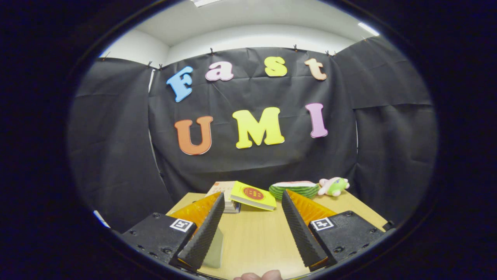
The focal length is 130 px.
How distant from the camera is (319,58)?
0.913 metres

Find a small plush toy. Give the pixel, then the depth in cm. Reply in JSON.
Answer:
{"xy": [333, 185], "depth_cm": 61.3}

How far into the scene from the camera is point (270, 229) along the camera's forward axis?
1.529ft

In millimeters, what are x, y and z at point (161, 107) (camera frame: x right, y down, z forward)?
(-872, -415, 936)

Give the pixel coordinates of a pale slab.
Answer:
(214, 245)

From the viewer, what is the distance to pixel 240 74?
95.1cm

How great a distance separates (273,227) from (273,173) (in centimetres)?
52.2

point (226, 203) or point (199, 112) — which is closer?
point (226, 203)

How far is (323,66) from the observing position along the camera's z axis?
921mm

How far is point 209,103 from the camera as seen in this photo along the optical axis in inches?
37.79

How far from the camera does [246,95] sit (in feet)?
3.143

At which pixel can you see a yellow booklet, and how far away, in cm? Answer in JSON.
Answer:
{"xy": [260, 199], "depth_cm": 64.8}

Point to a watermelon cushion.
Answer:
(295, 190)

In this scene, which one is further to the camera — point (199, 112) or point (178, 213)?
point (199, 112)

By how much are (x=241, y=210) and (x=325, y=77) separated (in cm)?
146.8

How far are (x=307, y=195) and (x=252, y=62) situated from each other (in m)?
1.291

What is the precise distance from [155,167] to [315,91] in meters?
1.658

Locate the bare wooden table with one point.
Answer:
[256,240]

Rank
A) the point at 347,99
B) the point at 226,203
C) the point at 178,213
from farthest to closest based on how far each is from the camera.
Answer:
the point at 347,99 → the point at 226,203 → the point at 178,213

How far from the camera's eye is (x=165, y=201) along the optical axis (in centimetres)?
88.5

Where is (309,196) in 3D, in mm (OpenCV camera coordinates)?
(326, 342, 626)

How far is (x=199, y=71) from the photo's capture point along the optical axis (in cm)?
93.9
